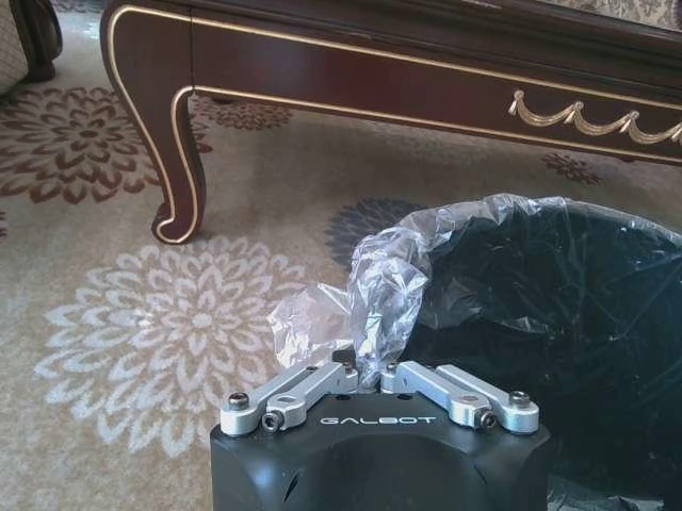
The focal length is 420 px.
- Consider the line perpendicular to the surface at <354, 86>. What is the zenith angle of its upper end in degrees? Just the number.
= 90
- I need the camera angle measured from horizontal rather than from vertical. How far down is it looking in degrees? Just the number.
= 40
